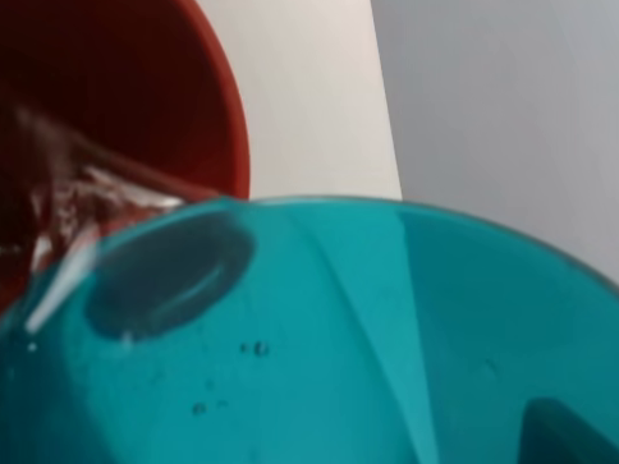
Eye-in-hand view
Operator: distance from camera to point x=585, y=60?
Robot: 37.1 cm
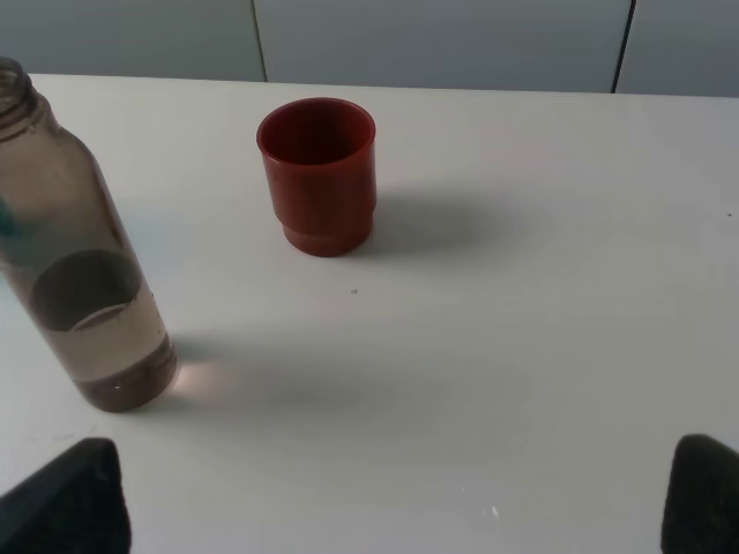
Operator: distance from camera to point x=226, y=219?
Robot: 55.2 cm
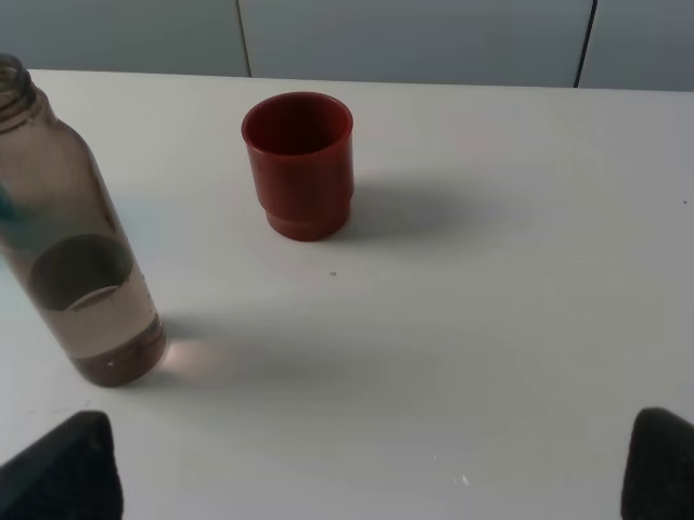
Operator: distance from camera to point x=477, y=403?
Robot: 41.6 cm
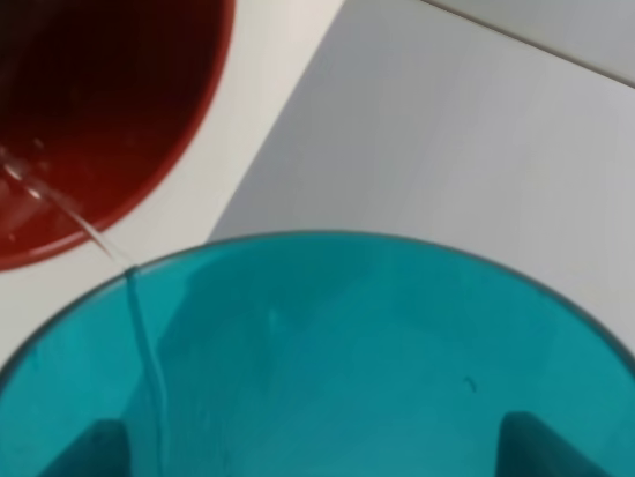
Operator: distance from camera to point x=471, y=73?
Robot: 40.9 cm
